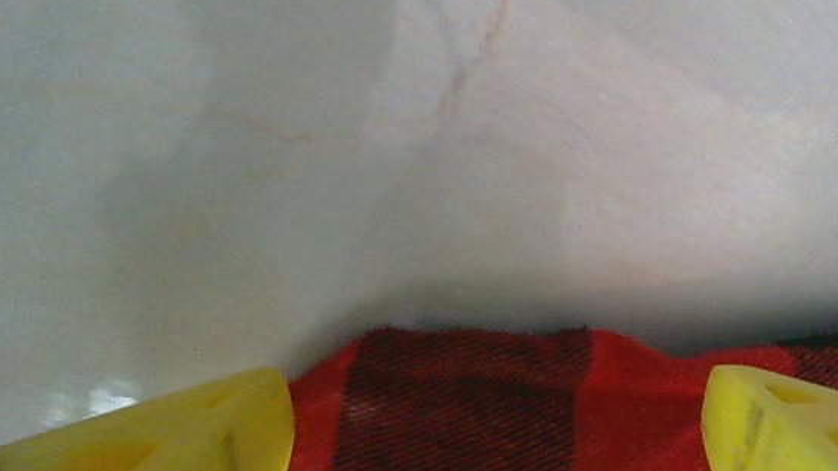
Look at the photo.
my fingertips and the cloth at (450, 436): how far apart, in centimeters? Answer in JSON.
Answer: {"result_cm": 1.7}
